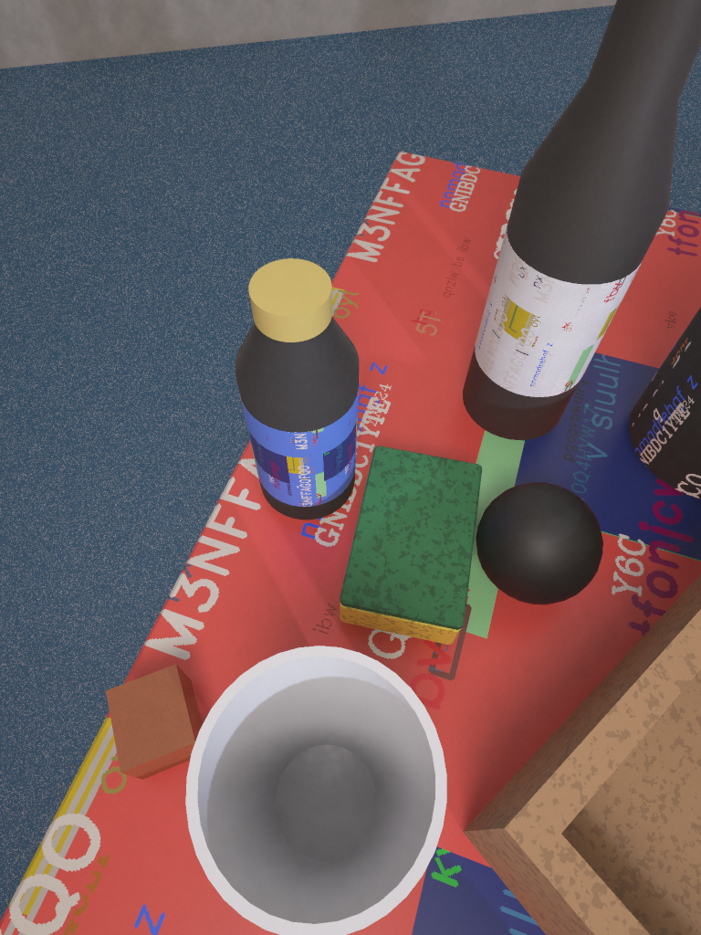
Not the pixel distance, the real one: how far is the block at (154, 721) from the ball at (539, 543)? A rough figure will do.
It's about 17 cm.
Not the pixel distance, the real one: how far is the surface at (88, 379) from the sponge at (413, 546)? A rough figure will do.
It's about 115 cm.
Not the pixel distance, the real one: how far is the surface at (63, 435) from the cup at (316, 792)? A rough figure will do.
It's about 110 cm.
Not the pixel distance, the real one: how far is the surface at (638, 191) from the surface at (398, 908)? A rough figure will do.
It's about 29 cm.
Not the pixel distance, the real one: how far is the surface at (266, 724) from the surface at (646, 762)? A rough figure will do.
It's about 17 cm.
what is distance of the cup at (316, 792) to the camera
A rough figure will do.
About 25 cm from the camera.
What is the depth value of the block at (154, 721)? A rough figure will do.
That's 24 cm.
